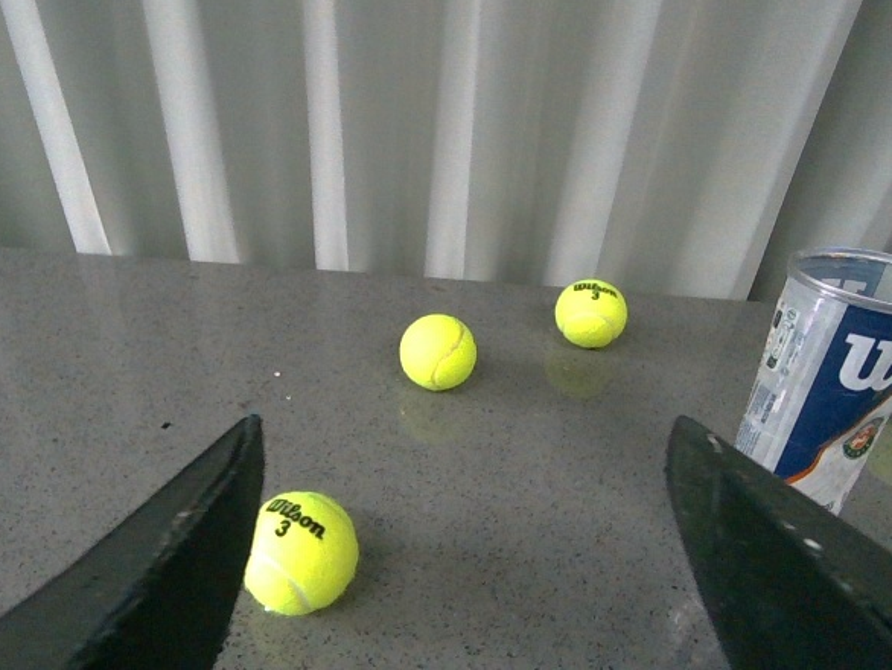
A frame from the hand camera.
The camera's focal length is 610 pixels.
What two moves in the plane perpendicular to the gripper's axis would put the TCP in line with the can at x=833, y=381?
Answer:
Shift 21.1 centimeters right and 11.5 centimeters down.
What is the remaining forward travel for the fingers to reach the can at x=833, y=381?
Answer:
Looks like 17.2 centimeters.
